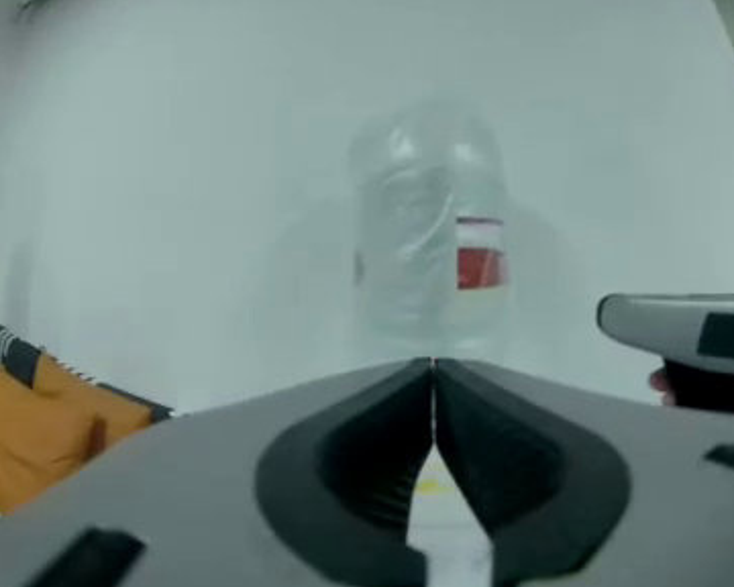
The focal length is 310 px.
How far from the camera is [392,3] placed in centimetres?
61.9

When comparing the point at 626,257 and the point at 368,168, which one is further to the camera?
the point at 626,257

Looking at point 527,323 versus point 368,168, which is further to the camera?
point 527,323

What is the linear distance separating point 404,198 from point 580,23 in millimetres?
823

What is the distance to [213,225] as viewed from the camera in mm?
785

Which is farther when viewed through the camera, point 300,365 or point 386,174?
point 300,365

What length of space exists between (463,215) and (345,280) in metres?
0.388

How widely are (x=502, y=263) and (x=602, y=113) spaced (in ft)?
1.869

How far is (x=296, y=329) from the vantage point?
75.6 centimetres

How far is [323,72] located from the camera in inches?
26.85

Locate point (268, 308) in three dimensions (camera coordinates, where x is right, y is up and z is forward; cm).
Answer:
(-23.8, -4.1, 76.7)

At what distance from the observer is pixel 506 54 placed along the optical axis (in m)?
0.570

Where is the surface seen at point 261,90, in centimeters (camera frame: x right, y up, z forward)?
(-31.5, 53.0, 72.5)

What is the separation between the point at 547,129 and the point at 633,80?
0.343 metres

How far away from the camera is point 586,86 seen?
1.749ft

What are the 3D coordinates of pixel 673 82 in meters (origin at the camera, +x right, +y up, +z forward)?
(0.873, 0.565, 0.459)

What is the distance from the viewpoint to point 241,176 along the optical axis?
75.5 cm

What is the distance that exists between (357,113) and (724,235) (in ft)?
3.558

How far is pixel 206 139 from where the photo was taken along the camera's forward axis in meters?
0.773

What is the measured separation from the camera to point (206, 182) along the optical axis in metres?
0.781

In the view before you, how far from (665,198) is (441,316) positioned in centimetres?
70.9
